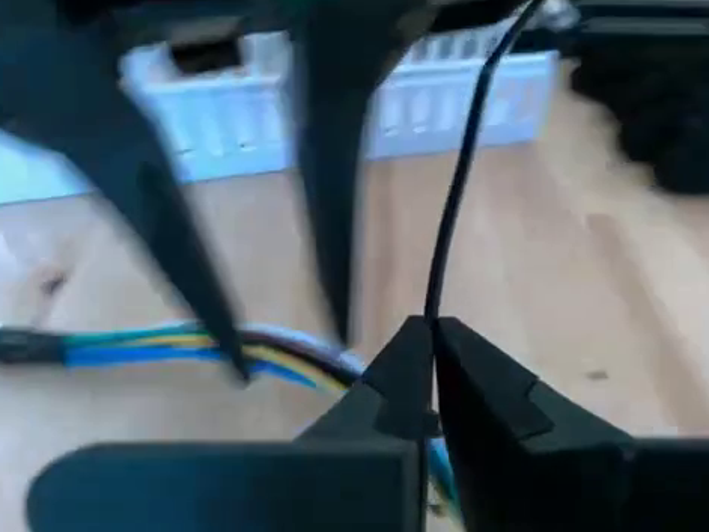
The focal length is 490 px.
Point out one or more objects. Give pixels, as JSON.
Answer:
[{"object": "thin black strand", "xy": [452, 205]}]

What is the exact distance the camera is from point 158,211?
0.320 ft

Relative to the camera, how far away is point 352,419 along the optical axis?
0.06 m

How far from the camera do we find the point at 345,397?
69mm

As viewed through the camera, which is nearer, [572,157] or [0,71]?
[0,71]

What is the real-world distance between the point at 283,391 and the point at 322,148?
0.09 m

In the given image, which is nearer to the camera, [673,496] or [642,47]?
[673,496]

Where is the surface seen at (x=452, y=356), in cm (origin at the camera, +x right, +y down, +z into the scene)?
(1.7, 1.6, 8.4)

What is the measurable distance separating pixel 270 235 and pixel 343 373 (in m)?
0.09

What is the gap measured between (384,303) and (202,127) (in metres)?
0.12

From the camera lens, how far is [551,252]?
0.20m

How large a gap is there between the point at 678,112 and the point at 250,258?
0.22 meters

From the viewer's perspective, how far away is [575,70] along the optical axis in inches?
12.12

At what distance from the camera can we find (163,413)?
15.8 cm

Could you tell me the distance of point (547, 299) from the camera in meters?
0.19

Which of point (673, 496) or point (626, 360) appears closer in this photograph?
point (673, 496)

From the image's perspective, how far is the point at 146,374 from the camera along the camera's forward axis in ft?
0.55

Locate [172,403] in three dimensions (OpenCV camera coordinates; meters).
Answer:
(-0.058, 0.044, 0.161)
